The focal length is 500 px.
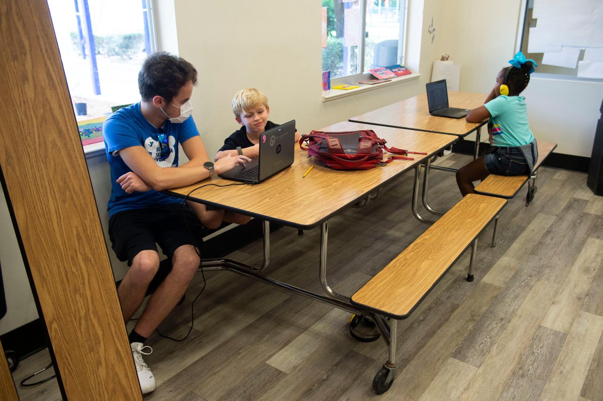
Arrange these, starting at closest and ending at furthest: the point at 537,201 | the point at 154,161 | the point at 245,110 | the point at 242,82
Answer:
the point at 154,161 → the point at 245,110 → the point at 242,82 → the point at 537,201

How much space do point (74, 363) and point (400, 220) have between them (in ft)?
8.07

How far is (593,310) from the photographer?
2.47 meters

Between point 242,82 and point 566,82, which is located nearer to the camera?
point 242,82

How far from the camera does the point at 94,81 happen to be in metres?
2.43

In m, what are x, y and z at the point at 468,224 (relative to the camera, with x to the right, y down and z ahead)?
(0.81, 0.12, 2.42)

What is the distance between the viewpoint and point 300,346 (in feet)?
7.25

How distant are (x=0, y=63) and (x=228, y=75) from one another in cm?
159

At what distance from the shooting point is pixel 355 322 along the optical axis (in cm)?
232

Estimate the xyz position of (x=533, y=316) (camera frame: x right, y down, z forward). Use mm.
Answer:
(1125, 563, 2420)

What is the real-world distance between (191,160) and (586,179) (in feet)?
12.1

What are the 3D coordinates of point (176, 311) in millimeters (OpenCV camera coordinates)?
(-625, 553, 2488)

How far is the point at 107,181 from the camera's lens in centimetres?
239

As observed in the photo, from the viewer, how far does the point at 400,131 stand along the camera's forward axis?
9.84 ft

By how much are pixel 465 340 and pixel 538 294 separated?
638 mm

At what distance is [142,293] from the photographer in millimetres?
2078

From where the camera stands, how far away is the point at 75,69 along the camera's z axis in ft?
7.66

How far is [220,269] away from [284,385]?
83 centimetres

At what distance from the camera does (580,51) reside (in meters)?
4.35

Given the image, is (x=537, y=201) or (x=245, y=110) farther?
(x=537, y=201)

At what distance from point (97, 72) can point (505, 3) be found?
12.5ft

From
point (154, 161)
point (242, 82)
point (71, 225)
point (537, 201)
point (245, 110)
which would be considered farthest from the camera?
point (537, 201)

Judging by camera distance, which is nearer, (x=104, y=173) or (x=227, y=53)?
(x=104, y=173)
